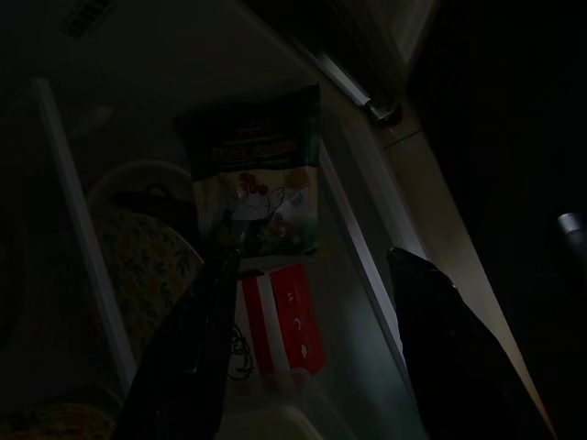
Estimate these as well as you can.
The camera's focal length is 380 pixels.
Does the green food packet measure wider than 20 cm across? Return a boolean.
=> false
Taking depth into account, what's the distance between the green food packet and the red carton? (in centimetres)
=> Roughly 12.1 cm in a straight line.
Say the depth of the patterned dish. (in centimetres)
=> Depth: 31.6 cm.
what depth is the red carton at
(in centimetres)
=> Estimated at 32.1 cm.
